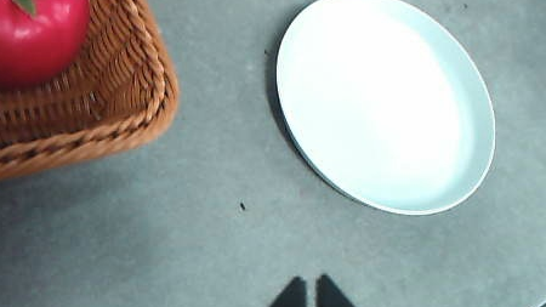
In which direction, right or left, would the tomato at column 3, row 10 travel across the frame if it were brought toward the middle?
right
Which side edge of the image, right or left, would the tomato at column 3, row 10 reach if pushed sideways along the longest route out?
right
